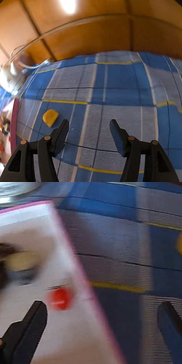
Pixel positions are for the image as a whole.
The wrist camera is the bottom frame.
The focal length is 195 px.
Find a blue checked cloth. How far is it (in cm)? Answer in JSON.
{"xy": [158, 279], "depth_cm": 25.7}
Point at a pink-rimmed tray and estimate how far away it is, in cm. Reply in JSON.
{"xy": [71, 252], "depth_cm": 23.5}
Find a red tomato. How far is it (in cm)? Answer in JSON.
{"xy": [60, 299], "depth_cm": 19.5}
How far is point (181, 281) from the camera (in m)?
0.26
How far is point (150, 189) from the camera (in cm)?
45.6
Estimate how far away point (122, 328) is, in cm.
20.0
